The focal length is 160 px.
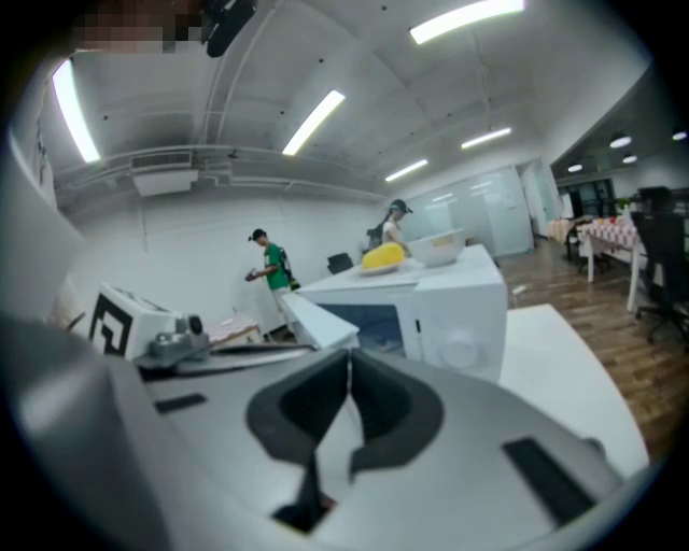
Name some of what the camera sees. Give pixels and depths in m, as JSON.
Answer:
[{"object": "microwave", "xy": [453, 313], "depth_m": 0.152}]

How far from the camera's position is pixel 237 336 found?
1022mm

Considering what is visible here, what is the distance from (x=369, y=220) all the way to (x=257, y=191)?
11.919 ft

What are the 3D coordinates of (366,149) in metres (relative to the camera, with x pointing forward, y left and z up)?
(3.801, -0.507, 3.339)

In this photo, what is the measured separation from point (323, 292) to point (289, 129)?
3.593m

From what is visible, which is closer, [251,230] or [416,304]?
[416,304]

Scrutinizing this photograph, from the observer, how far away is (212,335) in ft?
3.401

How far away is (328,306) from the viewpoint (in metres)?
0.516

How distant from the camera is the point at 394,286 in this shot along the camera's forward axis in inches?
8.90

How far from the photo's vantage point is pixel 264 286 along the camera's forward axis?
9.361 ft

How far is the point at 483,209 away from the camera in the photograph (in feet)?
11.359

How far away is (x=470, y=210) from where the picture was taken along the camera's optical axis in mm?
3727

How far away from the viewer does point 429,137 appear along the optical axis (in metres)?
3.222

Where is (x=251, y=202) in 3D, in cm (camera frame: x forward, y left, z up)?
(282.1, 192.7, 136.7)

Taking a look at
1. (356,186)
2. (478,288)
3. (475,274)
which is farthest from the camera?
(356,186)

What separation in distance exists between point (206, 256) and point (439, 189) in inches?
232.39

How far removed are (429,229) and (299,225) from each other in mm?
3876

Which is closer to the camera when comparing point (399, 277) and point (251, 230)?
point (399, 277)
